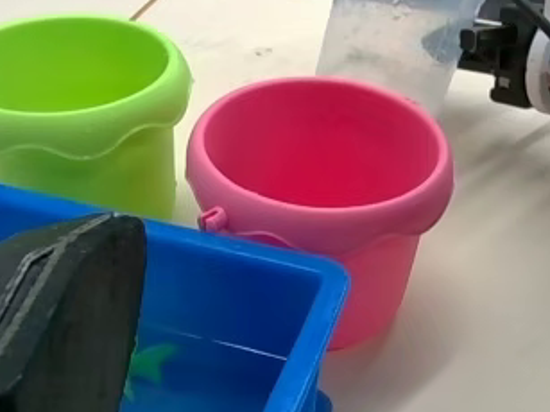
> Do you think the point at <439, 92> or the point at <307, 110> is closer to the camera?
point at <307, 110>
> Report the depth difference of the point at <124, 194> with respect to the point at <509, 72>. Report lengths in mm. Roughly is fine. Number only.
-105
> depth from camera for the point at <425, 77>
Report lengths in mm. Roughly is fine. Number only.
449
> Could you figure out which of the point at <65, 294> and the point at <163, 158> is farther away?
point at <163, 158>
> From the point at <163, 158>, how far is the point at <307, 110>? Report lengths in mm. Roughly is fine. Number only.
73
